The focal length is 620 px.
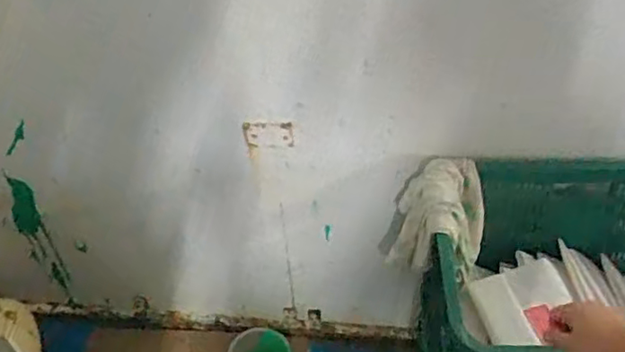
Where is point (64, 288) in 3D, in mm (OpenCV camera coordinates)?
(-622, 283, 1543)

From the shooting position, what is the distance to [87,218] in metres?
1.40

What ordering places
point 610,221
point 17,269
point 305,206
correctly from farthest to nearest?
point 17,269
point 305,206
point 610,221

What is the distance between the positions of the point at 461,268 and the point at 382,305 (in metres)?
0.47

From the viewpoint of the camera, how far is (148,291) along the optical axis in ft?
5.07

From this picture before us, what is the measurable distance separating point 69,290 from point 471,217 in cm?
102.9

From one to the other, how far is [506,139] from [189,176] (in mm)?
616

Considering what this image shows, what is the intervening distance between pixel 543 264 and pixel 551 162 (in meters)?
0.19

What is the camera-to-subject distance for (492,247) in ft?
3.77

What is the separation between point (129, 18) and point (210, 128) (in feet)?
0.80

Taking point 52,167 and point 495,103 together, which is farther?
point 52,167

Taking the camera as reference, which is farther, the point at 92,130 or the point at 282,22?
the point at 92,130

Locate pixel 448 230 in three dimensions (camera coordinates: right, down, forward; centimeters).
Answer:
(21.0, 8.4, 95.2)

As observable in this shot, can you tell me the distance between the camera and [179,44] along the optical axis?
106.3 centimetres

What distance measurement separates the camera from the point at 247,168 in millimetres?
1193

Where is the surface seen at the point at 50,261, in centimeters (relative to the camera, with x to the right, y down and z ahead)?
(-63.3, 20.7, 148.8)

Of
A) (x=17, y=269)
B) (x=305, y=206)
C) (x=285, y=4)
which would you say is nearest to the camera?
(x=285, y=4)

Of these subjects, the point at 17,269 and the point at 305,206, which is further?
the point at 17,269

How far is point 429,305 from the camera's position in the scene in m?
1.01

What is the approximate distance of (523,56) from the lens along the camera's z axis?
1.03 m

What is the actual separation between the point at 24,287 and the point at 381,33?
110.7cm

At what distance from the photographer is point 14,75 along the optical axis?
110.2 centimetres

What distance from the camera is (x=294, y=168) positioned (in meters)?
1.17
